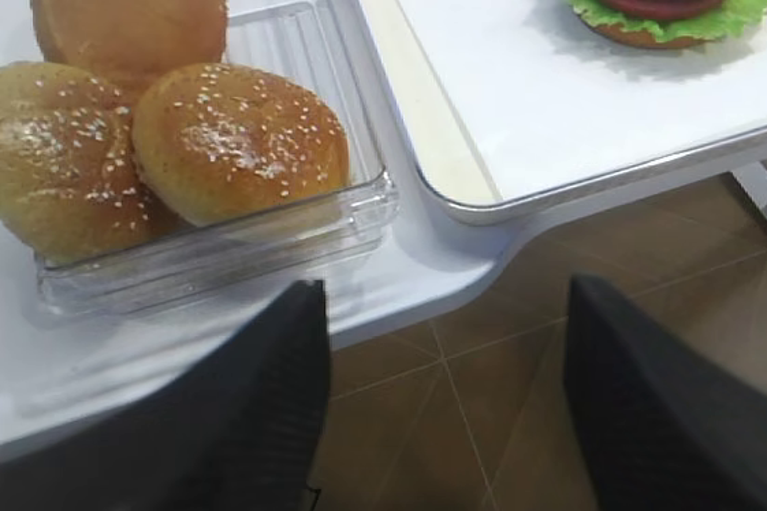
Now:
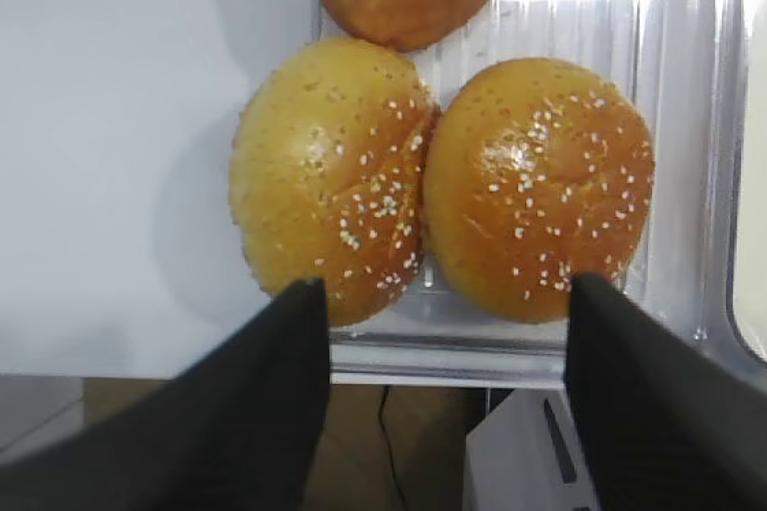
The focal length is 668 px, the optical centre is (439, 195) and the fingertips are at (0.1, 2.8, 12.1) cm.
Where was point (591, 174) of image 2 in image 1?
[264, 99]
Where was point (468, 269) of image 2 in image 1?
[174, 167]
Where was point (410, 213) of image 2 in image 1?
[122, 153]
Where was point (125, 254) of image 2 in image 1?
out of view
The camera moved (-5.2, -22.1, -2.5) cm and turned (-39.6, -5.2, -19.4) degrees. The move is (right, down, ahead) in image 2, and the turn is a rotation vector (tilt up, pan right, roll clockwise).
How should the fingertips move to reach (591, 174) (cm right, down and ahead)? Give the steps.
Same point in image 1: (264, 99)
Lens distortion: small
Without the rotation = (264, 99) rotated by (39.6, 5.2, 19.4) degrees = (425, -604)
Shift in y = -604 − 174 = -778 px
Pixels from centre = -604 − 195 = -799 px
Depth = (focal length × move down − pixels from centre × move ahead) / shift = (668 × (-22.1) − (-799) × (-2.5)) / (-778) = (-14762.8 − 1997.5) / (-778) = -16760.3 / (-778) = 21.5 cm
Right of the camera = (x − centre x) × depth / focal length = (591 − 439) × 21.5 / 668 = 4.9 cm
Down from the camera = (y − centre y) × depth / focal length = (174 − 195) × 21.5 / 668 = -0.7 cm
From the fingertips = (right, down, depth) − fingertips = (4.9, -0.7, 21.5) − (0.1, 2.8, 12.1) = (4.8, -3.5, 9.4) cm
Is that point where the fingertips would close? no
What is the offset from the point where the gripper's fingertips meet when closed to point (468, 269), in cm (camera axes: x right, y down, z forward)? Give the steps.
Same point in image 1: (174, 167)
Lens distortion: small
Without the rotation = (174, 167) rotated by (39.6, 5.2, 19.4) degrees = (285, -511)
Shift in y = -511 − 269 = -780 px
Pixels from centre = -511 − 195 = -706 px
Depth = (focal length × move down − pixels from centre × move ahead) / shift = (668 × (-22.1) − (-706) × (-2.5)) / (-780) = (-14762.8 − 1765) / (-780) = -16527.8 / (-780) = 21.2 cm
Right of the camera = (x − centre x) × depth / focal length = (468 − 439) × 21.2 / 668 = 0.9 cm
Down from the camera = (y − centre y) × depth / focal length = (269 − 195) × 21.2 / 668 = 2.3 cm
From the fingertips = (right, down, depth) − fingertips = (0.9, 2.3, 21.2) − (0.1, 2.8, 12.1) = (0.8, -0.5, 9.1) cm
Is that point where the fingertips would close? no
